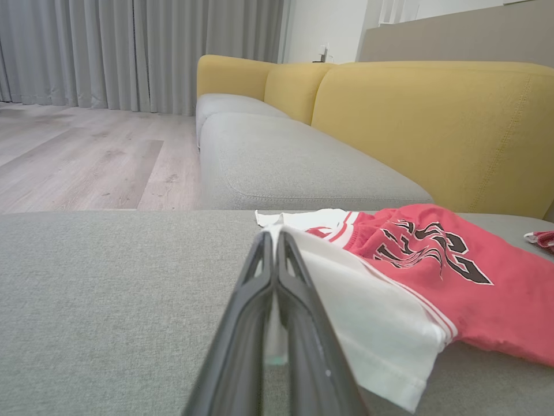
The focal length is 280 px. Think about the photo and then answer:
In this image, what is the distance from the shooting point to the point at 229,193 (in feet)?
1.991

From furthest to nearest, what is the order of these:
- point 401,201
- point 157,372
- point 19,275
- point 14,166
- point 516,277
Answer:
point 14,166, point 401,201, point 516,277, point 19,275, point 157,372

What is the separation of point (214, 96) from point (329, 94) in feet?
3.748

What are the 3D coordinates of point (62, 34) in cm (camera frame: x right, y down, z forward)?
(-217.9, -175.8, 279.0)

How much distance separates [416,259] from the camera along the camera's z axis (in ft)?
0.861

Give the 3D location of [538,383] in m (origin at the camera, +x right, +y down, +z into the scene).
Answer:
(0.195, 0.130, 0.195)

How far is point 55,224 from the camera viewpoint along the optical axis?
32.8cm

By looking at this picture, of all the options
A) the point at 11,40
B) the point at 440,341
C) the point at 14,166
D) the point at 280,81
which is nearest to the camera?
the point at 440,341

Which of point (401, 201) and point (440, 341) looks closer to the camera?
point (440, 341)

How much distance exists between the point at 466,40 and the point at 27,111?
135.77 inches

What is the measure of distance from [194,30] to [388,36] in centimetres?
242.0

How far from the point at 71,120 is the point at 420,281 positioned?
308.3 cm

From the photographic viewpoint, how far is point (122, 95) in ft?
10.378

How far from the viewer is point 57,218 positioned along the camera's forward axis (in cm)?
34.5

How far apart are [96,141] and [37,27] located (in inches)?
74.94

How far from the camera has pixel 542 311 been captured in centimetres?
25.5

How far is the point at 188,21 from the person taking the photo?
10.056ft

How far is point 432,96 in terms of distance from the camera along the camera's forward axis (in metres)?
0.822

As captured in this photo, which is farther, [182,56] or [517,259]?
[182,56]

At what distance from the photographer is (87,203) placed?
1133 mm

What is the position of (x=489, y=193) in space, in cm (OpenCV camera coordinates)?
(52.1, -3.6, 68.6)

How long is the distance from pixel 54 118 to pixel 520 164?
10.357 feet

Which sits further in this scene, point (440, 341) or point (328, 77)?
point (328, 77)
